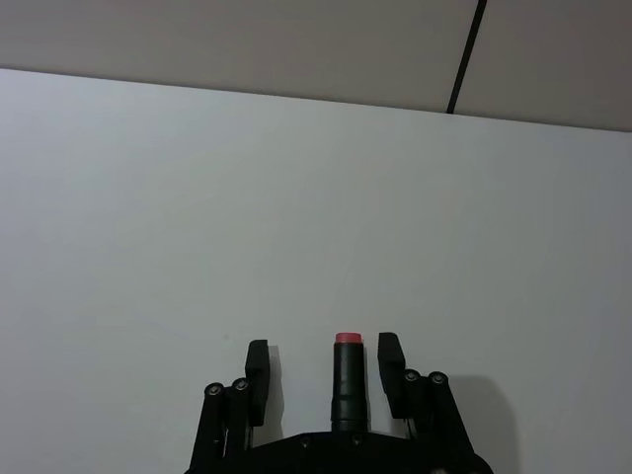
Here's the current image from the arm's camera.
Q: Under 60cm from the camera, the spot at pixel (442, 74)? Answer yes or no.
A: Yes.
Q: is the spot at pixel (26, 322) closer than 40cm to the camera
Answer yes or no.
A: Yes.
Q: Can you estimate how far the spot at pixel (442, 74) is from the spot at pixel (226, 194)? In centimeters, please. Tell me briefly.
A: Around 15.7cm.
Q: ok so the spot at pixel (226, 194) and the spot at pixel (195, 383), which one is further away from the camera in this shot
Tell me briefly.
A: The farther one is the spot at pixel (226, 194).
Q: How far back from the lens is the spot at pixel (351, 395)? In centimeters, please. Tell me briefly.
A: The spot at pixel (351, 395) sits about 14.6cm away.
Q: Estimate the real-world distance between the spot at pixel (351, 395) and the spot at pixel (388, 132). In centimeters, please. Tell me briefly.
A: Around 17.3cm.
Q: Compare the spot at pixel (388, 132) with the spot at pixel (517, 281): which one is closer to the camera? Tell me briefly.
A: I'd say the spot at pixel (517, 281).
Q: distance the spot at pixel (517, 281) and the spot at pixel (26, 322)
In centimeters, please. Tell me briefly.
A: Just about 25.6cm.
